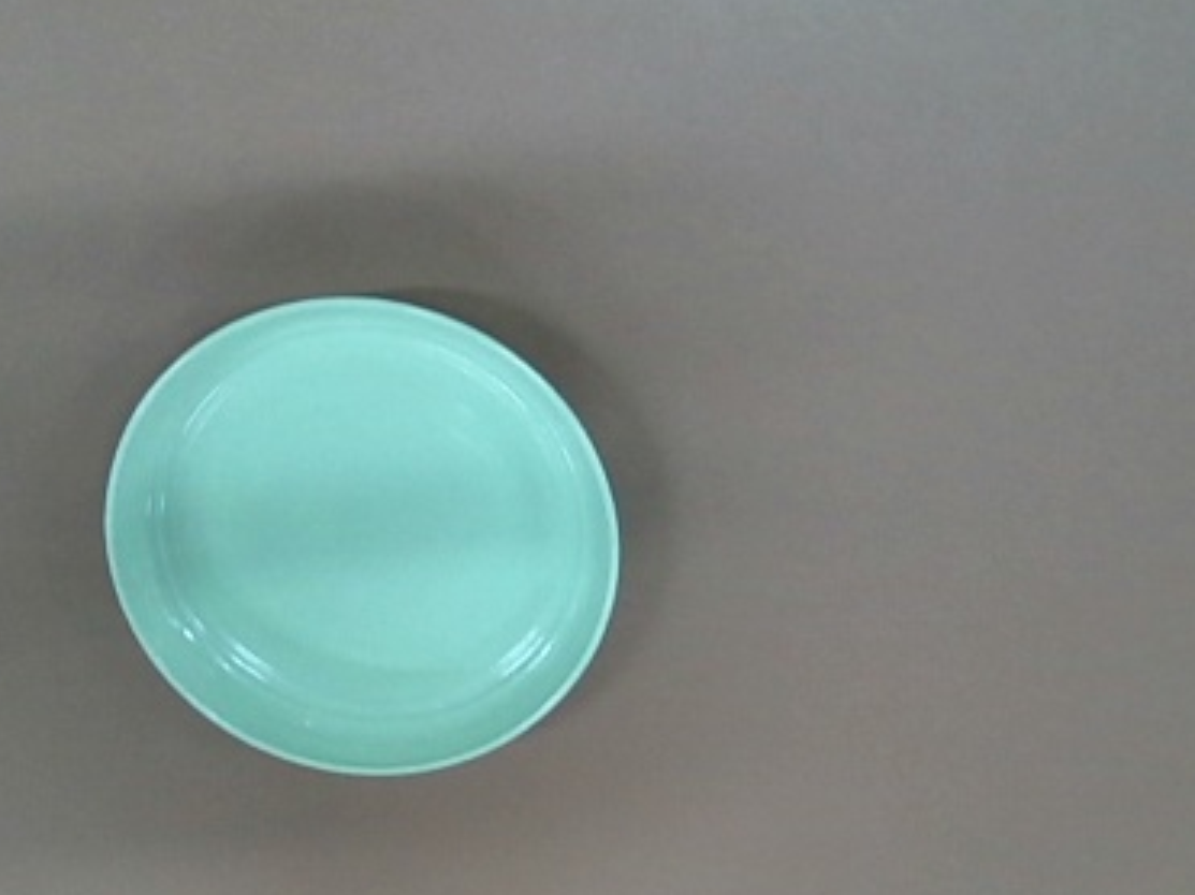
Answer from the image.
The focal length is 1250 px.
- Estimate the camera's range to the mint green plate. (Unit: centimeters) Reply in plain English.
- 50.2 cm, roughly.
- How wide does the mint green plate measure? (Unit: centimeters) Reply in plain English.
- About 19.8 cm, judging by the image.
